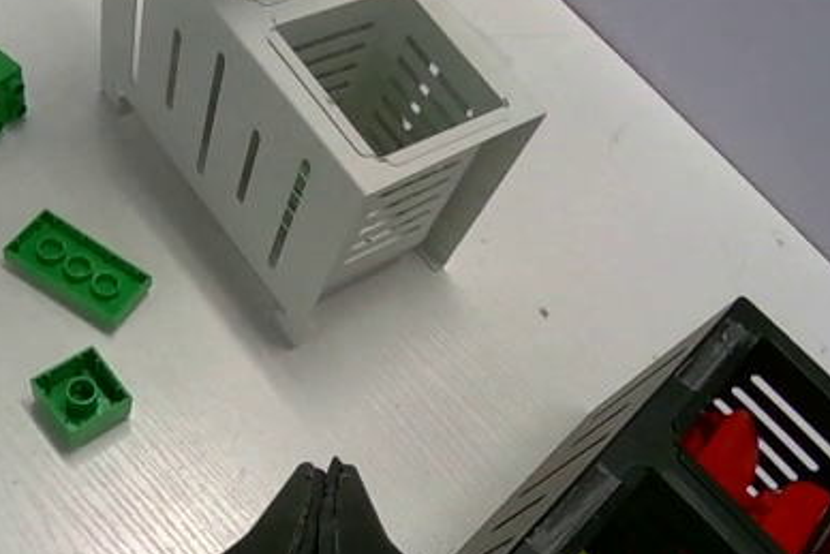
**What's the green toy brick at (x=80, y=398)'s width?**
Roughly 3.6 cm.

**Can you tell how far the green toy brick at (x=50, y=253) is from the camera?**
Maybe 40.9 cm.

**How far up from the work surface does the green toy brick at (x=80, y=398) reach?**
It stands 2.3 cm high.

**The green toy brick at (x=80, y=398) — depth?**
38.3 cm from the camera.

